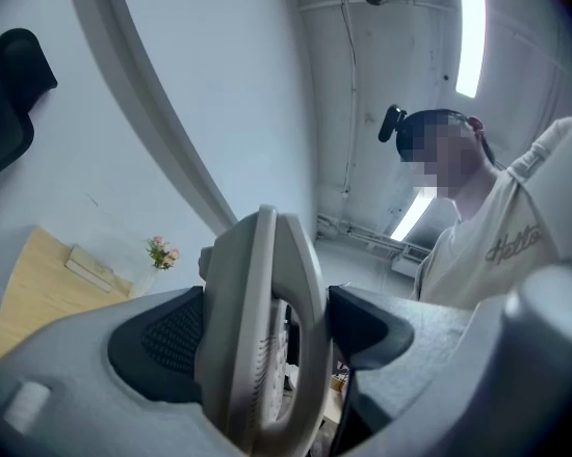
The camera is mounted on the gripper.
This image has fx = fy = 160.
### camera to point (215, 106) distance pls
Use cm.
61.0 cm.

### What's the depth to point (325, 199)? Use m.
2.817 m.

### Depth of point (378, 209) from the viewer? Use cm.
258.1 cm.

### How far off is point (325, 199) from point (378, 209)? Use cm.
96.3 cm.

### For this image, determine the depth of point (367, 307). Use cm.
5.8 cm.

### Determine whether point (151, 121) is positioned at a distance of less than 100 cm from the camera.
Yes.

